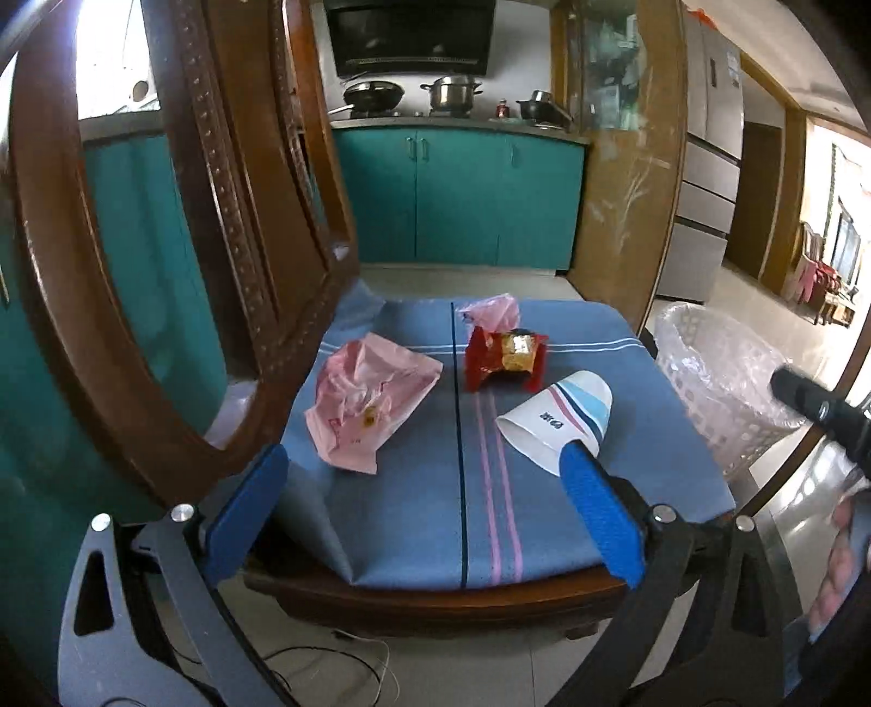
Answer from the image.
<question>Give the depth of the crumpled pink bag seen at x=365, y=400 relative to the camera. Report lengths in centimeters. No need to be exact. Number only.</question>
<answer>27</answer>
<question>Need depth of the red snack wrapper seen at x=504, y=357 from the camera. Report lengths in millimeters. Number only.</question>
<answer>335</answer>
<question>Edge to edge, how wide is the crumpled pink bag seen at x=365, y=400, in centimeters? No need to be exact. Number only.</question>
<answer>8</answer>
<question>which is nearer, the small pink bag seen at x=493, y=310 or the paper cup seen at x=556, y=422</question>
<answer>paper cup</answer>
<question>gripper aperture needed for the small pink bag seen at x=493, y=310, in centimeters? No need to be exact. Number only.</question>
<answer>4</answer>
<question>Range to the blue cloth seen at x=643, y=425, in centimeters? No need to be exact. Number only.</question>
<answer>28</answer>
